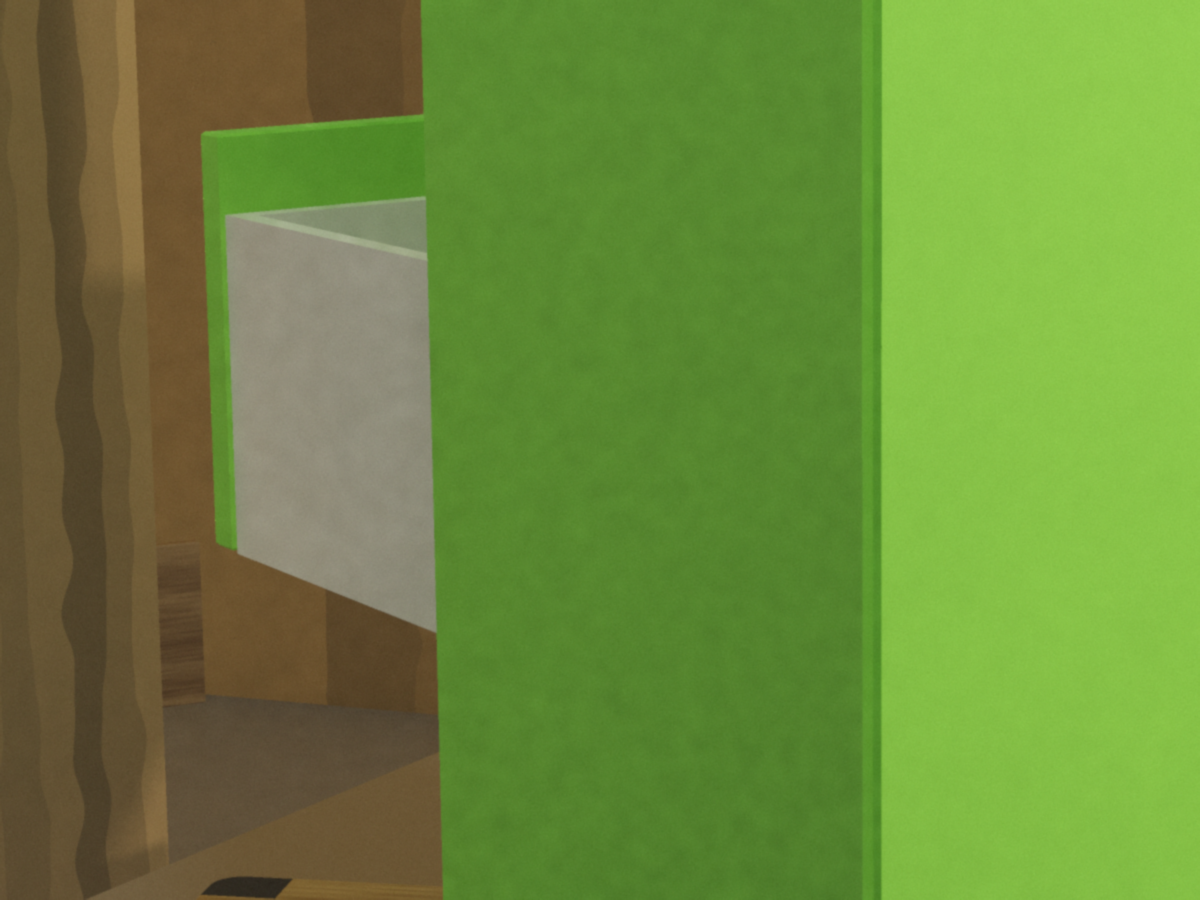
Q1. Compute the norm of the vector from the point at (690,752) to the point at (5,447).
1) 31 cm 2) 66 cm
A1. 2

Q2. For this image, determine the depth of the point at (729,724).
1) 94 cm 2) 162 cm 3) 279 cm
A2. 1

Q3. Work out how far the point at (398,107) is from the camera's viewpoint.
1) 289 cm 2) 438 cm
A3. 2

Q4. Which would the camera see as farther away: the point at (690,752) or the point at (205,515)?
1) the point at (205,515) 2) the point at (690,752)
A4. 1

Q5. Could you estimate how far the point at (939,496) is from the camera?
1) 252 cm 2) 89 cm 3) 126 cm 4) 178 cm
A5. 2

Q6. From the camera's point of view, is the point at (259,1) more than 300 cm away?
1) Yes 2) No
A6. 1

